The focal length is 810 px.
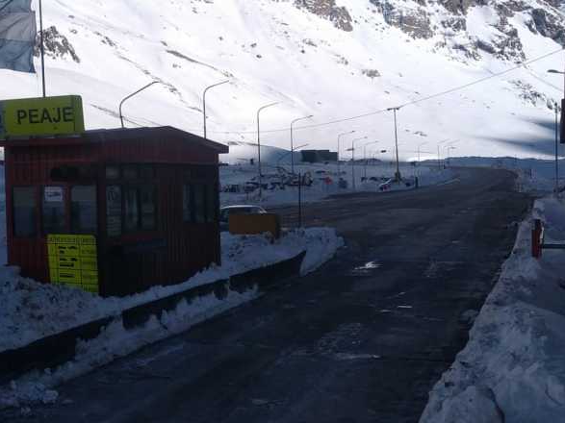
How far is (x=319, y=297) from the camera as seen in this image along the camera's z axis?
678 inches

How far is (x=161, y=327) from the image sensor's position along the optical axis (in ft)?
44.1

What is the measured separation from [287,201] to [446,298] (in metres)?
44.6

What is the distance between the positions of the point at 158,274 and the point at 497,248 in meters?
14.7

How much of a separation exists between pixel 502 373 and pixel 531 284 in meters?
7.76

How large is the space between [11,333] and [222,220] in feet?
78.8

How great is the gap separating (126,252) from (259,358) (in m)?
4.28

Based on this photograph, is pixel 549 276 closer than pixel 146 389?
No

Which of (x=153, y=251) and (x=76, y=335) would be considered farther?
(x=153, y=251)

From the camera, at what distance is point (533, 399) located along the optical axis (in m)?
8.10

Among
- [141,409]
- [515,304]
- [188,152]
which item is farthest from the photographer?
[188,152]

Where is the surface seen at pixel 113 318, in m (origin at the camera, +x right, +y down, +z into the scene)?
(-2.64, 1.67, 12.49)

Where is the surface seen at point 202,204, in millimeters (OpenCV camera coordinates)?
(-1800, -162, 18155)

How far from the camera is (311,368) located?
434 inches

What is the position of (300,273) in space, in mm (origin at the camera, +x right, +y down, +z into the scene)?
(474, 1632, 21375)

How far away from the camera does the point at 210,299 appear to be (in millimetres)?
15676

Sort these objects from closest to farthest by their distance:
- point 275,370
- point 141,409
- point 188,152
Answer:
point 141,409, point 275,370, point 188,152

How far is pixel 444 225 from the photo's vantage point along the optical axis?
36109mm

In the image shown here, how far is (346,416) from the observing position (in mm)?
8964

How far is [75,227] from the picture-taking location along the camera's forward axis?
569 inches

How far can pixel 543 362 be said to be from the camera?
8995 millimetres

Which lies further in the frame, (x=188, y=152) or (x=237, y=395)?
(x=188, y=152)

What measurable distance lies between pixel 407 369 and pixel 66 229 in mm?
6833
